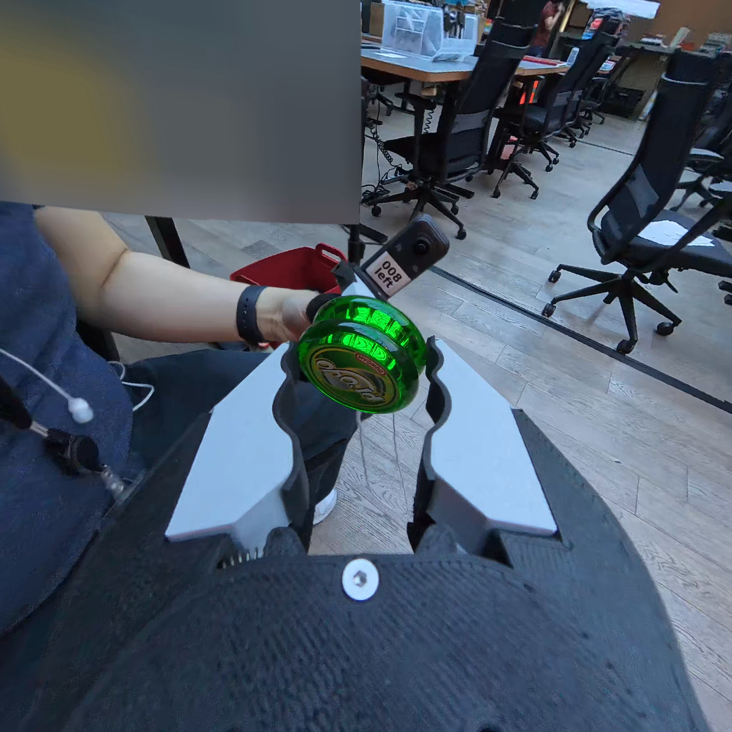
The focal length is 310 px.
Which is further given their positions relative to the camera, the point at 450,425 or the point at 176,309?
the point at 176,309

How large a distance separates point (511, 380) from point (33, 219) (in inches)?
55.23

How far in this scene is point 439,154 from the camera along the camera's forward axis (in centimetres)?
169.8

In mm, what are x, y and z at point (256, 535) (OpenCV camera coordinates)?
(-23, 36, 66)

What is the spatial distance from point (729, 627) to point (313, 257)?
1.768 m

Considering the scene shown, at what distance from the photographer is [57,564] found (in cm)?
22.8

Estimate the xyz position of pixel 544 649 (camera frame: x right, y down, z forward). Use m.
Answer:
(0.025, 0.040, 0.043)

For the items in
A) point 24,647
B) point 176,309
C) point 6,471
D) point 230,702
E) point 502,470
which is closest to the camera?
point 230,702

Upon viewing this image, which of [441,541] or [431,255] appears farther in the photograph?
[431,255]

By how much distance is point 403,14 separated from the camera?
4.967 feet

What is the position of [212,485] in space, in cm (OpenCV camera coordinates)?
(-3.5, 2.7, 7.0)

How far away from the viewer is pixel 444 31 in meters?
1.557

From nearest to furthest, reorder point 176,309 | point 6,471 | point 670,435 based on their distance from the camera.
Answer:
point 6,471 < point 176,309 < point 670,435

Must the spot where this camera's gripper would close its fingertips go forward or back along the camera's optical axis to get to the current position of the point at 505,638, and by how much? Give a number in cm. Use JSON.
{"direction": "back", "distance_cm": 10.9}

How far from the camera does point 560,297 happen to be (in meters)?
1.591

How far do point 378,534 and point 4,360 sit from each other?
2.867 feet

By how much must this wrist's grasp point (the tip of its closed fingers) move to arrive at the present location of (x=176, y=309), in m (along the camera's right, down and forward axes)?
(-0.206, -0.049, 0.182)

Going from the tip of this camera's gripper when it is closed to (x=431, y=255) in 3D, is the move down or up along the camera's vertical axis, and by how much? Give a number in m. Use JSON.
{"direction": "up", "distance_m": 0.093}

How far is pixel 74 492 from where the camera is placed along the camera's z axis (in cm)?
23.8

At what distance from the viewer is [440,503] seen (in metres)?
0.070

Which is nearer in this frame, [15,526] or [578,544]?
[578,544]

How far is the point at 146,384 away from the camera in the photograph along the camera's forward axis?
1.320ft

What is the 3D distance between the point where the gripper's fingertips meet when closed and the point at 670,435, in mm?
1628

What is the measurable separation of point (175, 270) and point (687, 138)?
1.588 meters

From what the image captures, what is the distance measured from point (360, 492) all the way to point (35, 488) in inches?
32.52

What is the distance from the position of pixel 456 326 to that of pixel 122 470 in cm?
143.3

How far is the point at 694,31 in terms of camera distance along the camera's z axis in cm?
464.5
